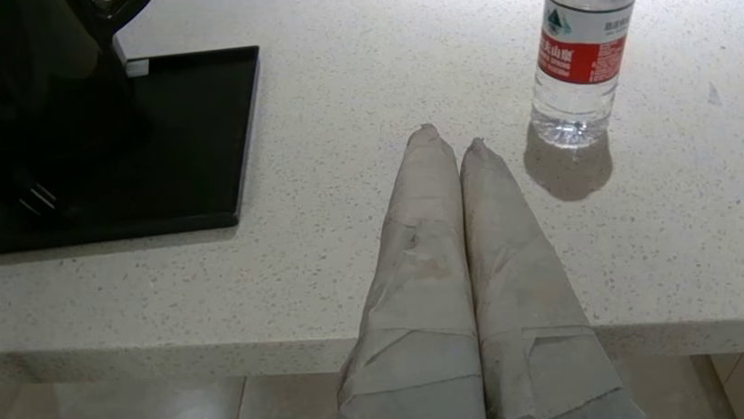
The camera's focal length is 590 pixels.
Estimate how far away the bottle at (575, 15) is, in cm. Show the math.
Real size ≈ 5.8 cm
Endpoints: (542, 12), (629, 22)
Size in pixels = √((629 − 542)² + (22 − 12)²) = 88 px
Depth = focal length × real size ÷ size in pixels = 590 × 5.8 ÷ 88 = 38.9 cm
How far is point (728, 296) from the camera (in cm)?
35.7
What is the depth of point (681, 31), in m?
0.58
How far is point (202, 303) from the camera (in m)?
0.37
